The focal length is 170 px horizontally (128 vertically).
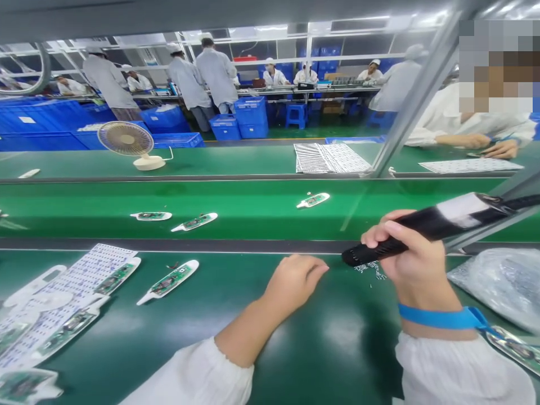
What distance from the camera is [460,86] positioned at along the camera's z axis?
0.66 meters

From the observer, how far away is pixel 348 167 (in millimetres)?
646

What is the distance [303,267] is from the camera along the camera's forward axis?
28.7 centimetres

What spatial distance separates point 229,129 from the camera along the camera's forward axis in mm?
3041

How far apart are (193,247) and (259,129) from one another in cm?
315.1

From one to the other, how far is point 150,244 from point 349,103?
5.22m

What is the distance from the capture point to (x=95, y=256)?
0.43 meters

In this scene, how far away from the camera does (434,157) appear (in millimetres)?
800

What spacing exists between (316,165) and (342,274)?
49.2 centimetres

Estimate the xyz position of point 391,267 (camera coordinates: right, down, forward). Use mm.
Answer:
(159, 112, 218)

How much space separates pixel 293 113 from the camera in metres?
3.27

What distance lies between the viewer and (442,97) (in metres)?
0.69

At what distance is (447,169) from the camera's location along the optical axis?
0.59 metres

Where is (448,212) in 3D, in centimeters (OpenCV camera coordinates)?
(17.5, 1.3, 15.9)

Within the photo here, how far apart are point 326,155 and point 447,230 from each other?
0.64 metres

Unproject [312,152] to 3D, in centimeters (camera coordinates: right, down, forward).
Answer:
(19.4, -29.7, 76.5)
